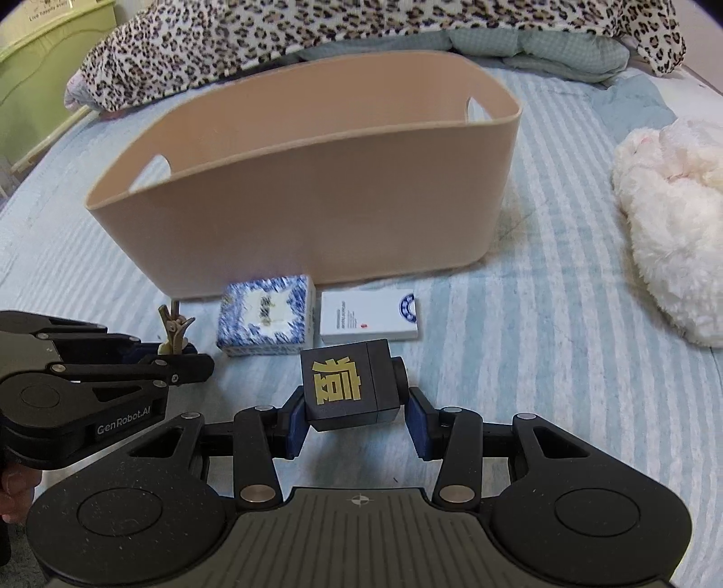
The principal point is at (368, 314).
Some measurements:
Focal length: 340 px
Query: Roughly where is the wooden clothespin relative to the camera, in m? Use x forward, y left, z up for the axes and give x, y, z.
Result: (0.176, 0.107, -0.004)
